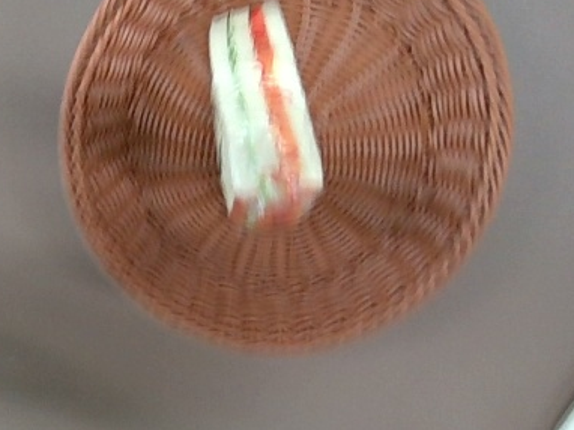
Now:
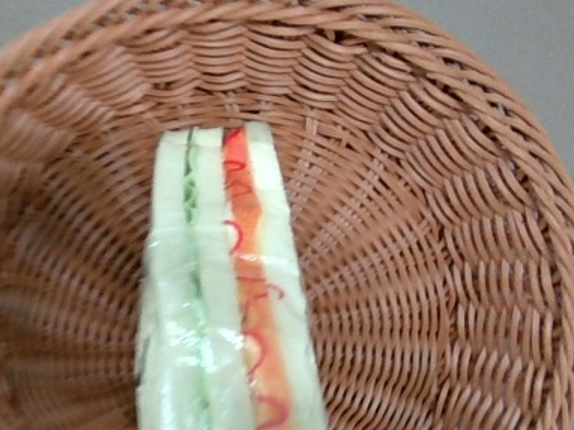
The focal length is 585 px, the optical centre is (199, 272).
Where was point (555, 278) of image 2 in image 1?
[478, 63]
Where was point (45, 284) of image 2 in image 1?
[156, 137]
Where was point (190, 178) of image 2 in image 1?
[231, 45]
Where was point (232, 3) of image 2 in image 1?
out of view
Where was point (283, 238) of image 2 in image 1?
[290, 70]
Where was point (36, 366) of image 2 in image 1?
[159, 191]
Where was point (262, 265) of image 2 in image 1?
[278, 87]
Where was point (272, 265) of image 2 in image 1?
[285, 86]
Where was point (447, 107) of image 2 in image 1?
out of view
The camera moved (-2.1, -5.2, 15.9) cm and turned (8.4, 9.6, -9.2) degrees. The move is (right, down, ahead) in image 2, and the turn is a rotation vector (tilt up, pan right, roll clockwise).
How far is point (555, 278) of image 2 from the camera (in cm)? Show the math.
Match in image 1: (478, 63)
Lens distortion: small
Without the rotation = (478, 63) rotated by (-8.4, -9.6, 9.2) degrees = (379, 200)
Disparity in x = 379 − 555 = -176 px
Pixels from centre = 379 − 199 = 180 px
Depth = (focal length × move right − pixels from centre × move ahead) ÷ disparity = (585 × (-2.1) − 180 × 15.9) ÷ (-176) = (-1228.5 − 2862) ÷ (-176) = -4090.5 ÷ (-176) = 23.2 cm
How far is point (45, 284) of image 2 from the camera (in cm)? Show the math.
Match in image 1: (156, 137)
Lens distortion: small
Without the rotation = (156, 137) rotated by (-8.4, -9.6, 9.2) degrees = (73, 210)
Disparity in y = 210 − 284 = -74 px
Pixels from centre = 210 − 272 = -62 px
Depth = (focal length × move down − pixels from centre × move ahead) ÷ disparity = (585 × (-5.2) − (-62) × 15.9) ÷ (-74) = (-3042 − (-985.8)) ÷ (-74) = -2056.2 ÷ (-74) = 27.8 cm
